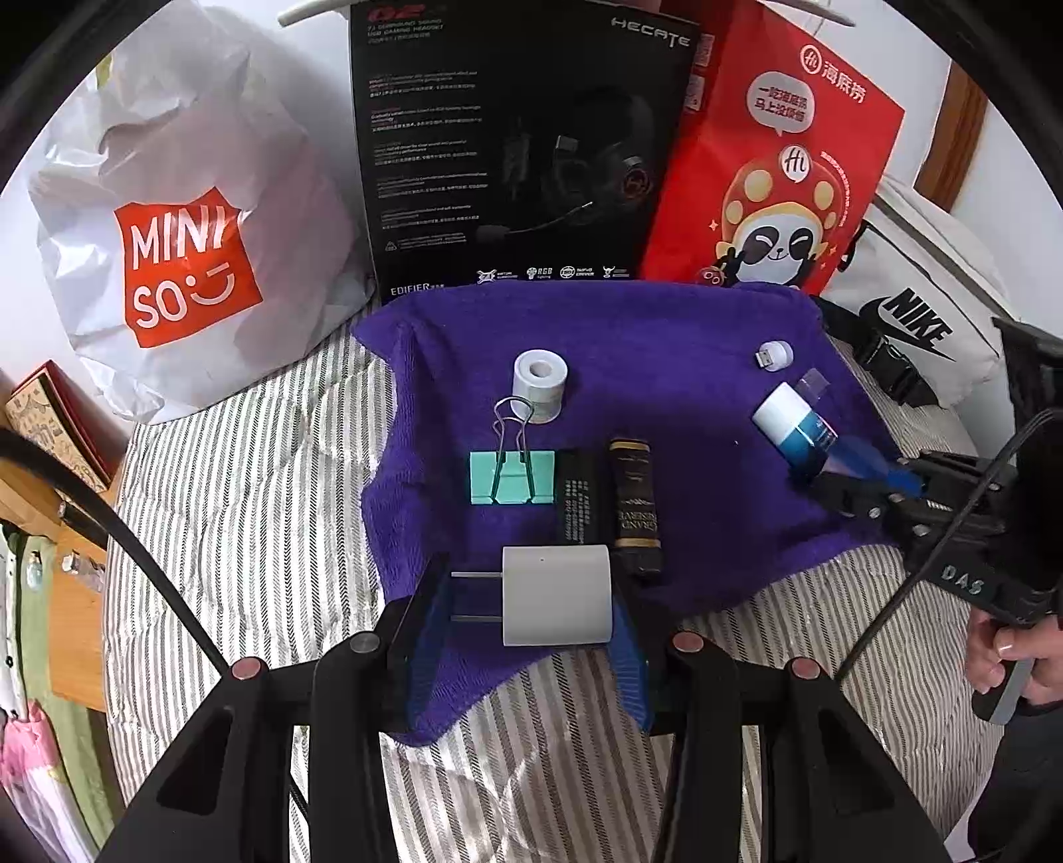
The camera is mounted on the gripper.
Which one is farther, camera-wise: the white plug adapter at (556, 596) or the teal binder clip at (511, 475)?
teal binder clip
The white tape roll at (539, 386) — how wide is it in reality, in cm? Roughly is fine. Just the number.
3
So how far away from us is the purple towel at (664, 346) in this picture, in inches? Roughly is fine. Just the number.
11
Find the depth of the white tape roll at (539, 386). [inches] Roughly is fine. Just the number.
8
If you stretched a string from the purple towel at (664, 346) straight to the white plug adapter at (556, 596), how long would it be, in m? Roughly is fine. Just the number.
0.23
